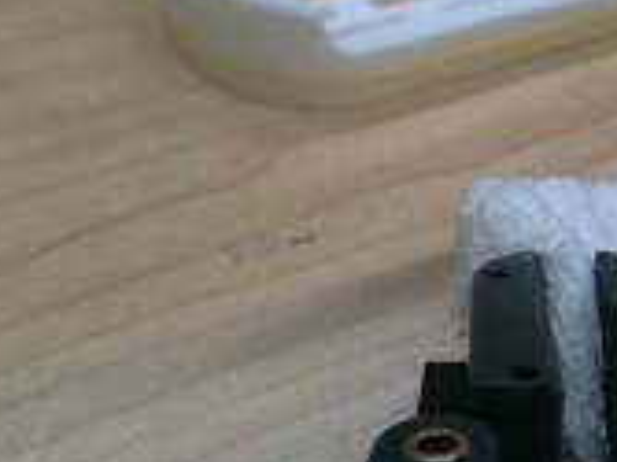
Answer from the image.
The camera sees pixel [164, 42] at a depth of 19.7 centimetres.
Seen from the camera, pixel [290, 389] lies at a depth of 13.6 centimetres.
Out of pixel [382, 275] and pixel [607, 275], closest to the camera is pixel [607, 275].
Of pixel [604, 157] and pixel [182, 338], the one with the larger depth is pixel [604, 157].
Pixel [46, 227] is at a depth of 15.9 centimetres.
